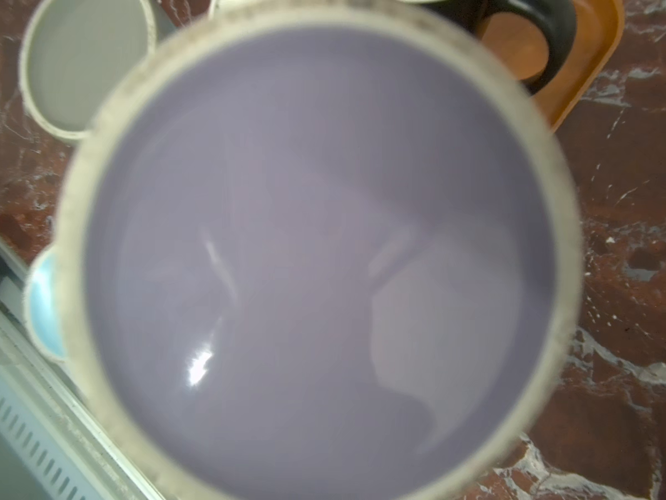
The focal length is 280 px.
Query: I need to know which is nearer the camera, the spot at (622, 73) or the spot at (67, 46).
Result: The spot at (67, 46)
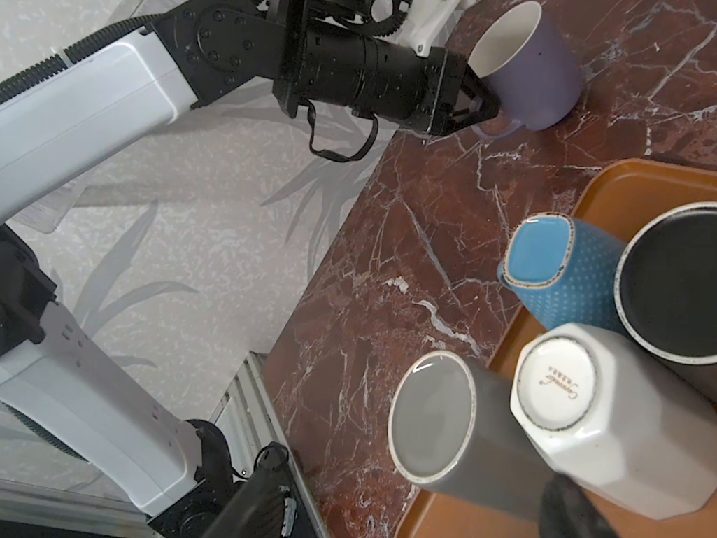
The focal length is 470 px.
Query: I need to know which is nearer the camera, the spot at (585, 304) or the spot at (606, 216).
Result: The spot at (585, 304)
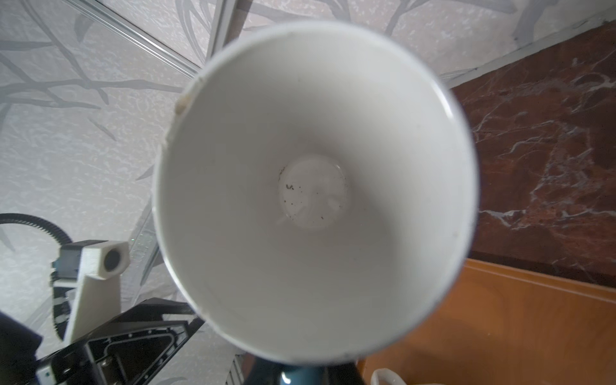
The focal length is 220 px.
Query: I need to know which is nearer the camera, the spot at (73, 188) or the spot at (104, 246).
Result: The spot at (104, 246)
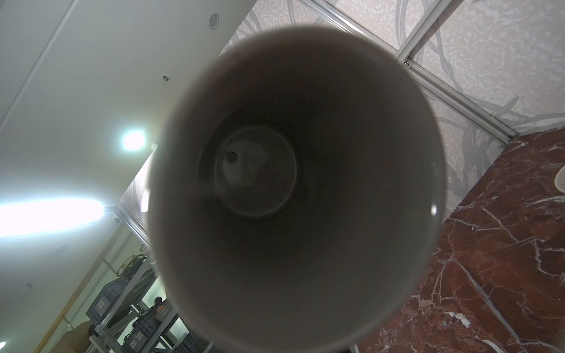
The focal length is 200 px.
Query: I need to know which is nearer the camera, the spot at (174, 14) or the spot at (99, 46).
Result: The spot at (99, 46)
